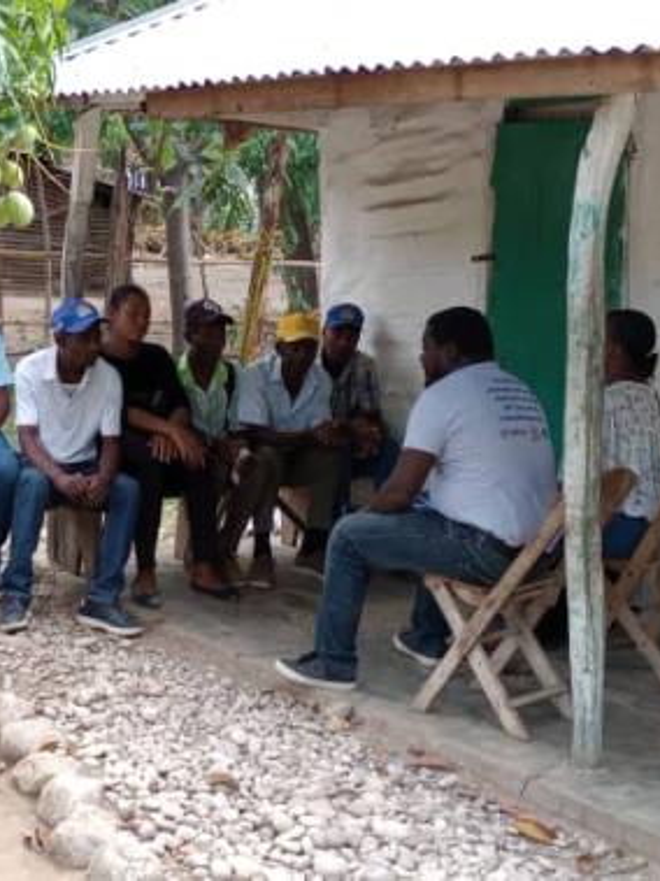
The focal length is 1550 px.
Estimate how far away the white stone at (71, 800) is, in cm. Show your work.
Edge pixels: (35, 814), (99, 784)
True span ≈ 19.6 cm
Apparent span = √((99 - 35)² + (814 - 784)²) = 71 px
Distance from the camera = focal length × true span / apparent span = 1550 × 19.6 / 71 = 427.9 cm
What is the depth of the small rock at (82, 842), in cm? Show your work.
Edge pixels: (103, 811), (58, 862)
True span ≈ 17.9 cm
Apparent span = √((103 - 58)² + (862 - 811)²) = 68 px
Distance from the camera = focal length × true span / apparent span = 1550 × 17.9 / 68 = 408.0 cm
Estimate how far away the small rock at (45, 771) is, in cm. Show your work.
Edge pixels: (14, 786), (67, 756)
True span ≈ 17.9 cm
Apparent span = √((67 - 14)² + (786 - 756)²) = 61 px
Distance from the camera = focal length × true span / apparent span = 1550 × 17.9 / 61 = 454.8 cm
